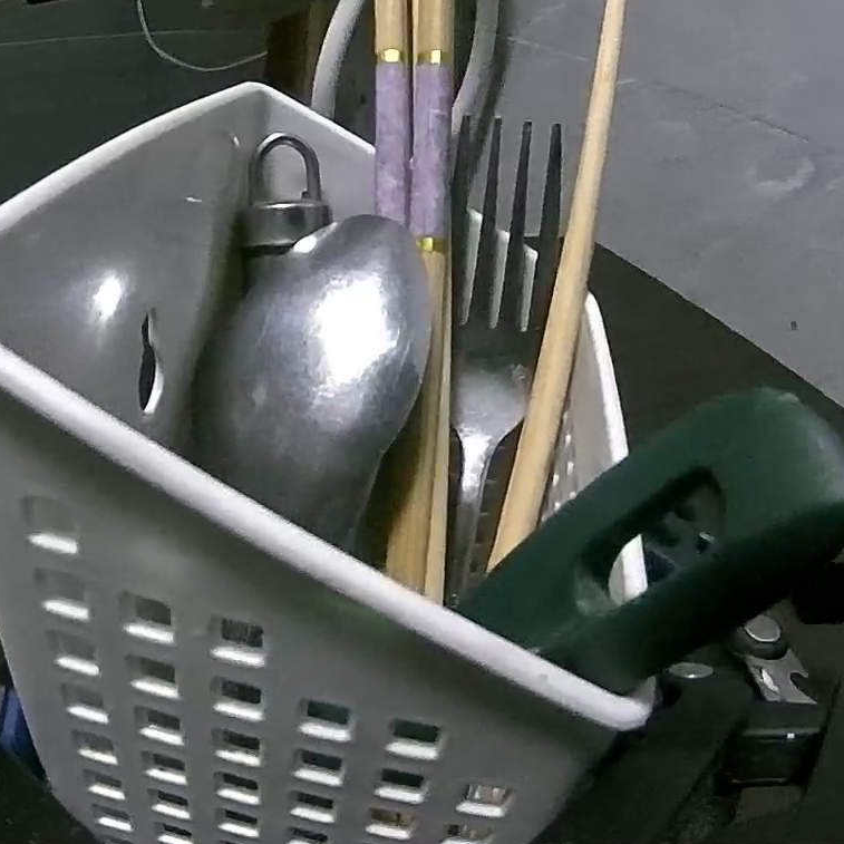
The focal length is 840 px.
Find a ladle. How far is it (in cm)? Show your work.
Location: (310, 376)
Edge pixels: (226, 325), (414, 404)
Span in pixels = √((414 - 226)² + (404 - 325)²) = 204 px
Physical span ≈ 3.8 cm
Distance = focal length · physical span / span in pixels = 840 · 3.8 / 204 = 15.6 cm
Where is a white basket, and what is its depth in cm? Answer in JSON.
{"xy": [265, 666], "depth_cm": 8.8}
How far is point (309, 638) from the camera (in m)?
0.084
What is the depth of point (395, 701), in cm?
8.6
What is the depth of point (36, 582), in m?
0.089
